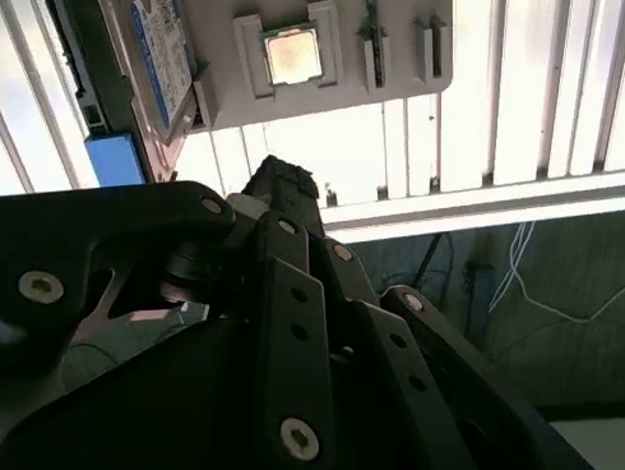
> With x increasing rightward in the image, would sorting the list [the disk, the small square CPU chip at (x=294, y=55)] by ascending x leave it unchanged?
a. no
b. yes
b.
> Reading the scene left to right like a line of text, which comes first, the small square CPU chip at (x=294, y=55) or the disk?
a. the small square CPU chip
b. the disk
b.
